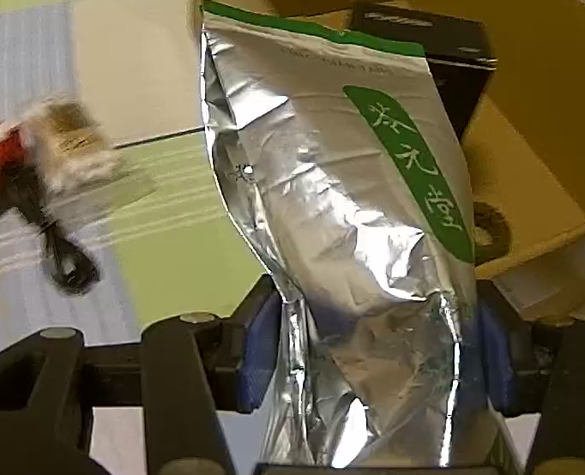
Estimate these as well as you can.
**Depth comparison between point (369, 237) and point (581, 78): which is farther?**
point (581, 78)

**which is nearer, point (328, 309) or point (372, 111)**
point (328, 309)

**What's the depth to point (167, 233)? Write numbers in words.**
forty centimetres

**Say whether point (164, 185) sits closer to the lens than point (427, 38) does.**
no

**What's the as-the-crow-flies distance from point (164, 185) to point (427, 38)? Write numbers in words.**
twenty centimetres

